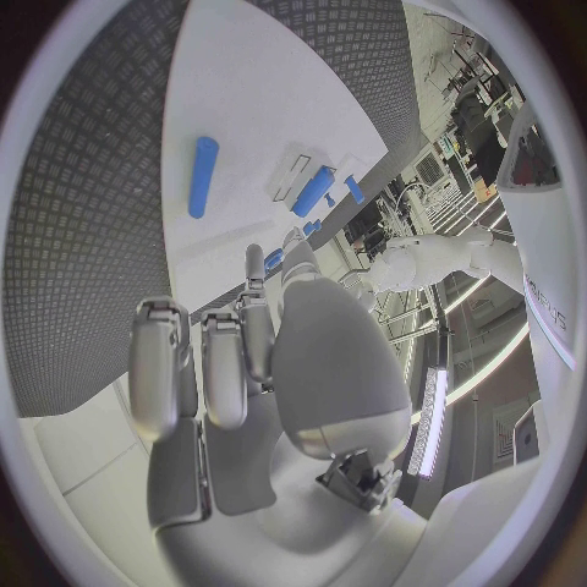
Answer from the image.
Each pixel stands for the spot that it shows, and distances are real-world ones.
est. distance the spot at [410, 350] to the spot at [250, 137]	107.6 inches
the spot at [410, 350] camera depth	77.6 inches
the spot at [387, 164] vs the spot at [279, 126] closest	The spot at [279, 126]
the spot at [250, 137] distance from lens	4.0 inches
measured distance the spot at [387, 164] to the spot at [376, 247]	57.7 inches
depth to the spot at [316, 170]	6.3 inches
